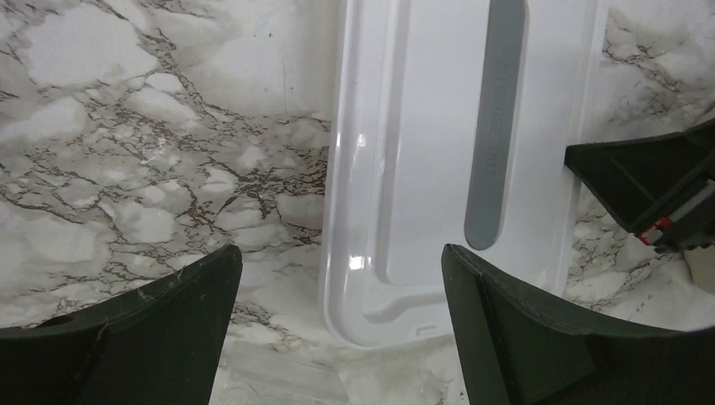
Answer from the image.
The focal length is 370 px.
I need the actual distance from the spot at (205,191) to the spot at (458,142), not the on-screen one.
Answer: 0.163 metres
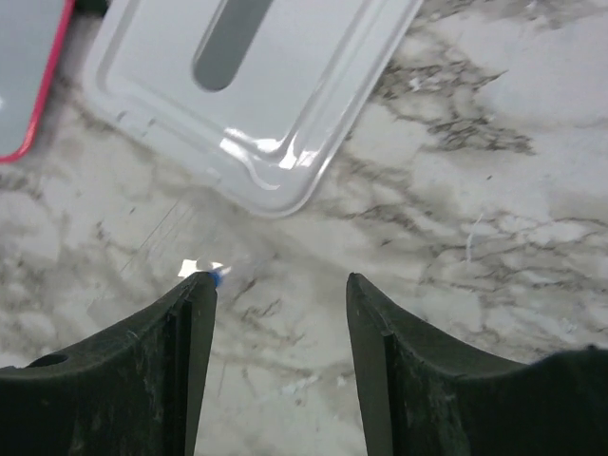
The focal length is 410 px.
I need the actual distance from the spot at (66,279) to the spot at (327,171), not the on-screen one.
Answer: 0.249 metres
